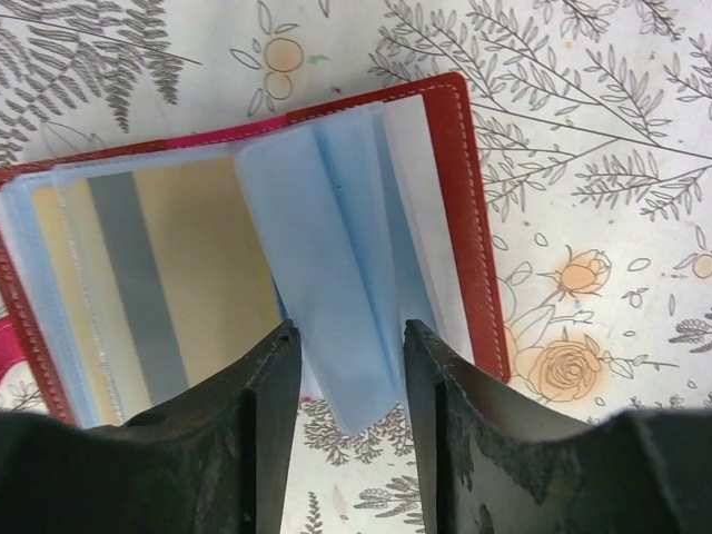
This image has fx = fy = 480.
**delta depth pixel (x=266, y=493) vs pixel (x=218, y=450)? Report lengths in centimeters. No need to be exact.**
3

**What's the depth to pixel (x=699, y=40)? Report lengths in centimeters. No need to be exact.**
16

**Can you tell how far pixel (x=256, y=501) is from the camera? Report lengths in centimeters. No need to be exact.**
8

